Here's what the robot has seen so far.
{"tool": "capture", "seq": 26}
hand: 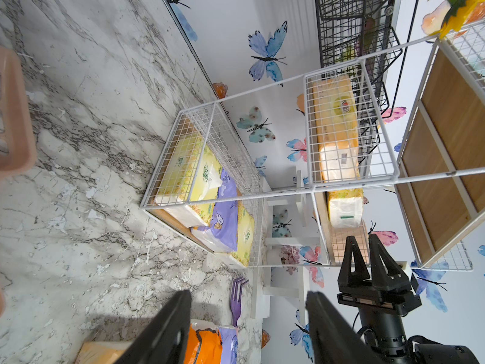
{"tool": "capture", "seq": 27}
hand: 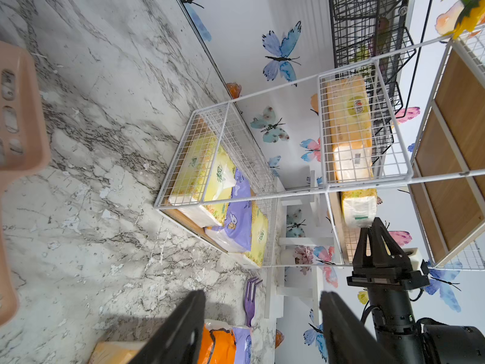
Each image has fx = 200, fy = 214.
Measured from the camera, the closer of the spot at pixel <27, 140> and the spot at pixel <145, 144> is the spot at pixel <27, 140>.
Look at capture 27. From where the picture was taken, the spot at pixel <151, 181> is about 308 mm away.
